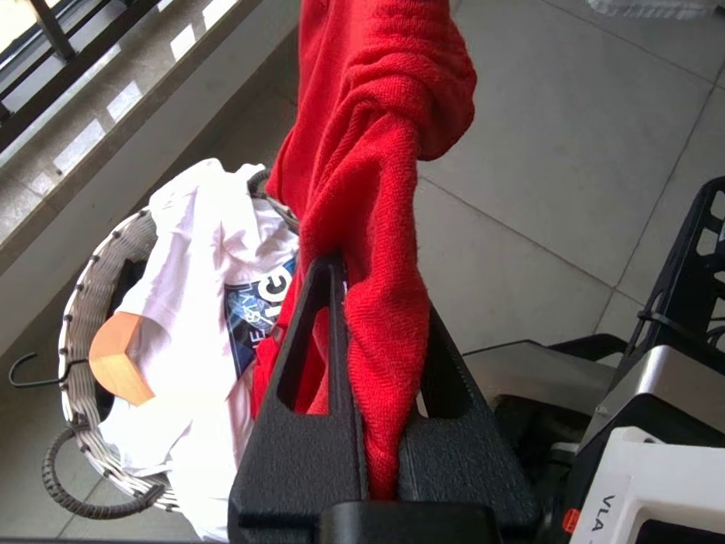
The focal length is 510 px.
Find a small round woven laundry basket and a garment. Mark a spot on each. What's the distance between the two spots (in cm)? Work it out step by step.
Small round woven laundry basket: at (128, 245), depth ≈ 65.5 cm
Garment: at (207, 294), depth ≈ 61.1 cm
Gap in the image plane ≈ 12.8 cm
Depth gap = 65.5 - 61.1 = 4.4 cm
Distance = √(gap in the image plane² + depth gap²) = √(12.8² + 4.4²) = 13.5 cm
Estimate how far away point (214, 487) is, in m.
0.540
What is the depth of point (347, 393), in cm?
9.3
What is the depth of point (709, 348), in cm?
47.2
